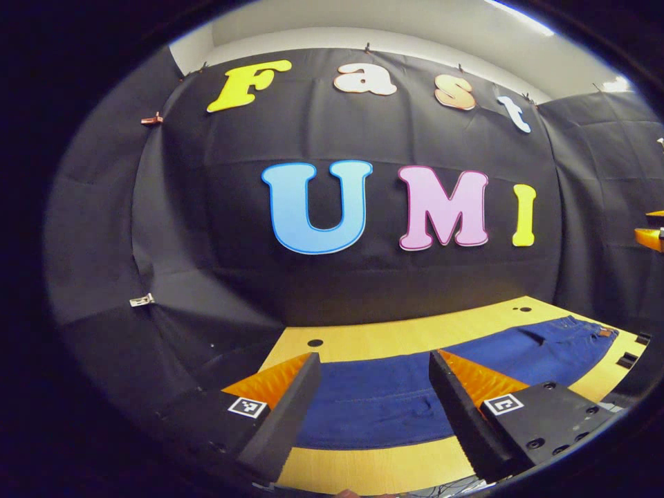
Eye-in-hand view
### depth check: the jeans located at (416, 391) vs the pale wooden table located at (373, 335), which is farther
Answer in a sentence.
The pale wooden table is further away.

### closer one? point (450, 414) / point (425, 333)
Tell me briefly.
Point (450, 414), I think.

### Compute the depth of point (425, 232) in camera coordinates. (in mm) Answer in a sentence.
I'd say 639 mm.

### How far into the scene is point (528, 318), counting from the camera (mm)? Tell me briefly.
Roughly 534 mm.

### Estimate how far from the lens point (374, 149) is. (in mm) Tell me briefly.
Roughly 596 mm from the viewpoint.

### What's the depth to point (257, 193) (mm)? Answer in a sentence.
Point (257, 193) sits about 607 mm away.

